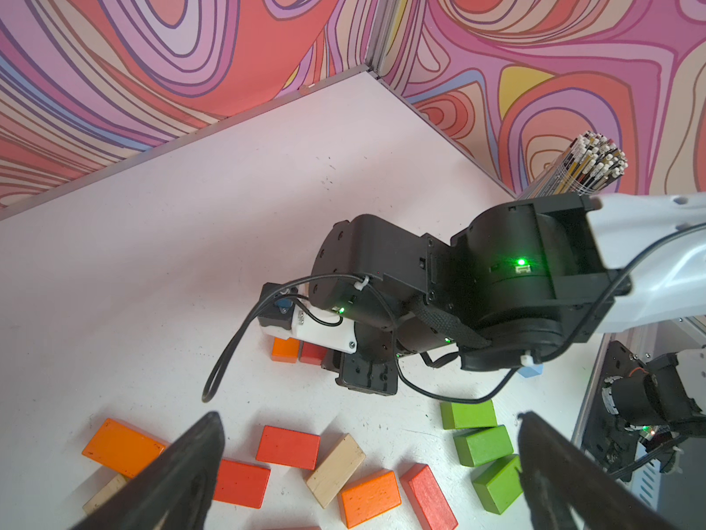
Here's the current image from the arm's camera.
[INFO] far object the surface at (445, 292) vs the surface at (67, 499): surface at (67, 499)
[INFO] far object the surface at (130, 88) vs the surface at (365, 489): surface at (130, 88)
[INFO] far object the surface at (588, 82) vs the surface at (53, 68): surface at (588, 82)
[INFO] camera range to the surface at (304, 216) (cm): 47.0
